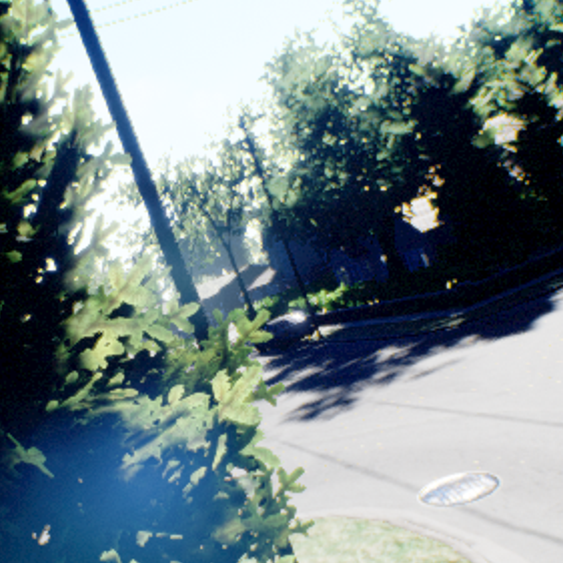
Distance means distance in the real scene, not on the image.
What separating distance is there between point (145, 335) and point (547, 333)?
49.1 feet

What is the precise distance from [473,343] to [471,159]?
11571 millimetres

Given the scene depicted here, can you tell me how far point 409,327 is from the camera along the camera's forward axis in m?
26.9

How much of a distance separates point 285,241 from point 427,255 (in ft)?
46.6

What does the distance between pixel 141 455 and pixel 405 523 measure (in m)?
5.69

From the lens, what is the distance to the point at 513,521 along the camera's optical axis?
8.46 metres

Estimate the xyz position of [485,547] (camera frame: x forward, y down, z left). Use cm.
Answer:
(797, 327, -242)

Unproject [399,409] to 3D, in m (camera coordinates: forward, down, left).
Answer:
(15.43, 3.09, -2.65)

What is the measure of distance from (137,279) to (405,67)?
30724mm

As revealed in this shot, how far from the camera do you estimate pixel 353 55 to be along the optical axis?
105 feet

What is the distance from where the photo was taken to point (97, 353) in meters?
4.77

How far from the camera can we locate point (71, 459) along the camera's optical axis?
191 inches

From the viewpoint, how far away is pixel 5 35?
17.1 feet

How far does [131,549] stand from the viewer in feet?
13.5

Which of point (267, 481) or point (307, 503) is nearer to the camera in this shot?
point (267, 481)

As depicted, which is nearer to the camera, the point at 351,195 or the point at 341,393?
the point at 341,393

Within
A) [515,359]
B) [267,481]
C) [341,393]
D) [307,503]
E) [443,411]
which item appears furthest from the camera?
[341,393]

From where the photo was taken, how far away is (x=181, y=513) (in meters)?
4.07

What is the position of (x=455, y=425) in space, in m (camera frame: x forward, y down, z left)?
(12.93, 2.88, -3.27)

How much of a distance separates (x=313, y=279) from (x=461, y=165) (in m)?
35.5

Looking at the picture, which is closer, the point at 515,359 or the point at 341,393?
the point at 515,359

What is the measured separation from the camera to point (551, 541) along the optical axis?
765cm

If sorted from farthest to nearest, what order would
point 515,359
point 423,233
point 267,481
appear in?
point 423,233
point 515,359
point 267,481
